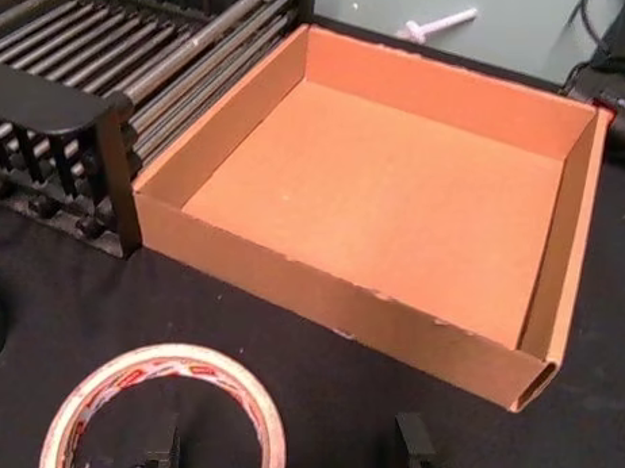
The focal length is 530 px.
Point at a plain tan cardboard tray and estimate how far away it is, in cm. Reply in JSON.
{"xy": [392, 195], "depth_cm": 31.5}
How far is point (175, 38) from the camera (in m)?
0.415
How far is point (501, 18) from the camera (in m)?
0.410
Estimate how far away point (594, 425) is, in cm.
22.4
